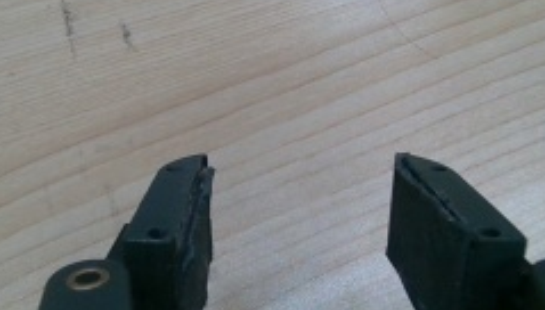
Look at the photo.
i need the depth for the spot at pixel x=277, y=133
Reply in plain English. -> The depth of the spot at pixel x=277, y=133 is 6.5 inches.
Guess how far the spot at pixel x=224, y=58 is from the lens. Reply in plain English. -> The spot at pixel x=224, y=58 appears at a camera distance of 7.2 inches.
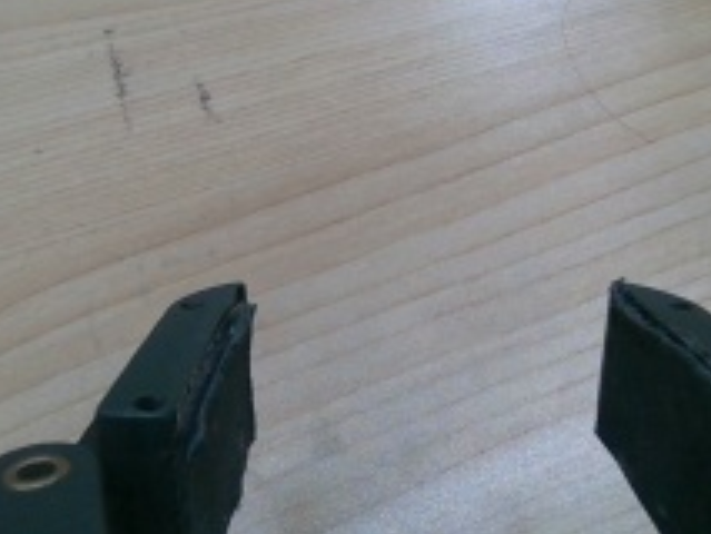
i need the depth for the spot at pixel x=198, y=402
Reply in plain English. -> The depth of the spot at pixel x=198, y=402 is 3.1 inches.
Guess how far the spot at pixel x=499, y=145 is from the lens. Reply in plain English. -> The spot at pixel x=499, y=145 appears at a camera distance of 7.2 inches.
